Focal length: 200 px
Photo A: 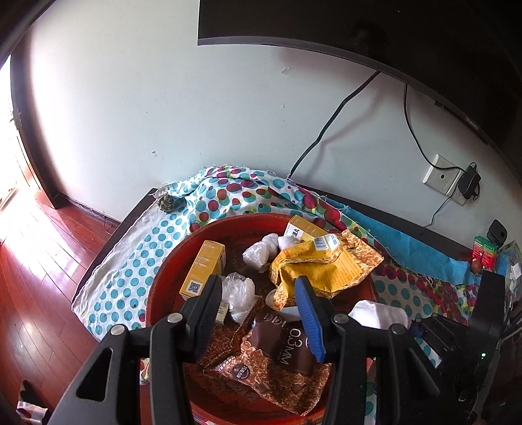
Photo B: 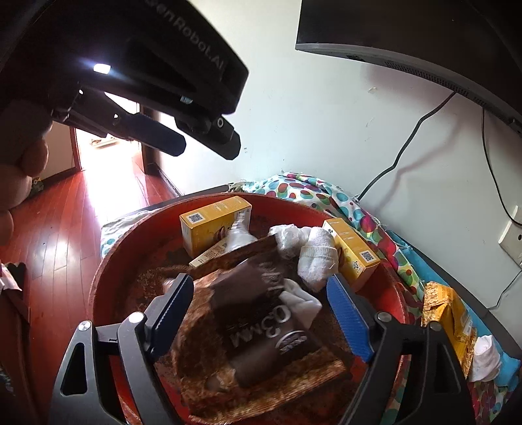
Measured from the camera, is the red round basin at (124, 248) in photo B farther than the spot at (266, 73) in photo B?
no
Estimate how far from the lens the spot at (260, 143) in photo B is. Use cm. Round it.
Approximately 58 centimetres.
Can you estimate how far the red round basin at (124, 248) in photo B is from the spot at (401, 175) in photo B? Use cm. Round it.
Just about 46 centimetres.
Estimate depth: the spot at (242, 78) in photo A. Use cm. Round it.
Estimated at 33 centimetres.
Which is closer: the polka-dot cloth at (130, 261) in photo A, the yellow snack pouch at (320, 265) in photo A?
It's the yellow snack pouch.
